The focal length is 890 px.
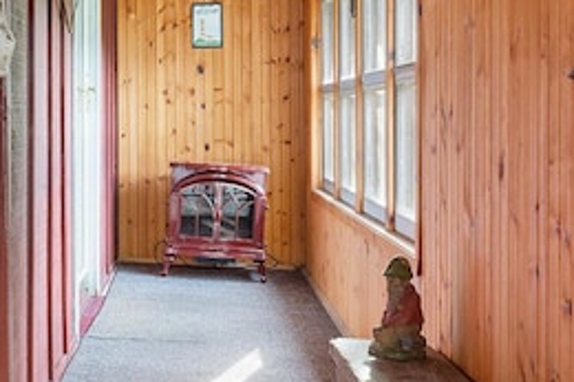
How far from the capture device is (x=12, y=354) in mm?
2399

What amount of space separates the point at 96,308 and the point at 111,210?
1.30 m

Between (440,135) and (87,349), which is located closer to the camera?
(440,135)

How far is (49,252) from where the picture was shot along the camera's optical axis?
330 cm

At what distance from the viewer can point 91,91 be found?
15.4 ft

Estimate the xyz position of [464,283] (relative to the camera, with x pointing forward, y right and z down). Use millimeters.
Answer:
(2530, 484, 259)

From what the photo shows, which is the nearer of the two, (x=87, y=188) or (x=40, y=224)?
(x=40, y=224)

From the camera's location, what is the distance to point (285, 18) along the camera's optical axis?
20.6 feet

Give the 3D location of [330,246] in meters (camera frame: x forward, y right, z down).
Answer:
(5.11, 0.24, 0.32)

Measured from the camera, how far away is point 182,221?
571 centimetres

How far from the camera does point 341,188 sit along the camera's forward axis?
17.3 ft

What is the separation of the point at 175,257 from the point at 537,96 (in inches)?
156

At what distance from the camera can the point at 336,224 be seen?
4.90 m

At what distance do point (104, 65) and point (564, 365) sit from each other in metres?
4.00

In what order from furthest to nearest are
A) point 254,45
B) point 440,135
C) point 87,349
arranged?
point 254,45 → point 87,349 → point 440,135

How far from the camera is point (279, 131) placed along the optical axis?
631 cm

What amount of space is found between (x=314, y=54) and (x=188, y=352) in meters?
2.79

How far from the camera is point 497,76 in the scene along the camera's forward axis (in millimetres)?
2283

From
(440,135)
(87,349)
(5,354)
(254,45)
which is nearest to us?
(5,354)

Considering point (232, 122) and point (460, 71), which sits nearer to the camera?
point (460, 71)

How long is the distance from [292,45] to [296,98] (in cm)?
37

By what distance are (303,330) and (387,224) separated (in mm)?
879

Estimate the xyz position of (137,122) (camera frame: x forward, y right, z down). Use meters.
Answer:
(6.24, -1.06, -0.49)
